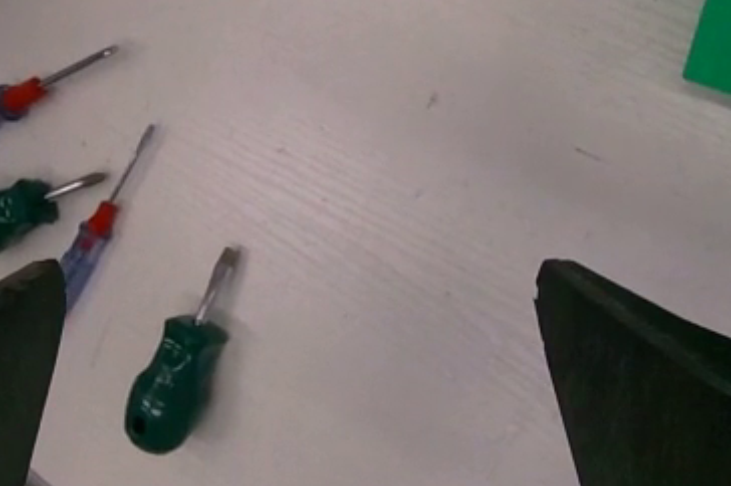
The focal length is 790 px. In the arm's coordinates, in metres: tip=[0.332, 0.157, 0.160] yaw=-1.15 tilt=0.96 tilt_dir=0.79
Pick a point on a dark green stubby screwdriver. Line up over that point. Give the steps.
Dark green stubby screwdriver: at (169, 392)
Where the gripper would land: (508, 228)
Gap right in the image ≈ -0.142 m
Gap up in the image ≈ -0.072 m
Image right, in the arm's axes = (cos(yaw), sin(yaw)) = (cos(-1.15), sin(-1.15)) = (0.408, -0.913)
Image up, in the arm's axes = (-sin(yaw), cos(yaw)) = (0.913, 0.408)
Move = gap right × image right + gap up × image up = -0.142 × (0.408, -0.913) + (-0.072) × (0.913, 0.408) = (-0.124, 0.100) m
Goal = tip + move = (0.332, 0.157) + (-0.124, 0.100) = (0.208, 0.257) m
Length of the move = √((-0.124)² + 0.100²) = 0.159 m
Lined up before moving (within 0.02 m)? 0.159 ≥ 0.02, so no
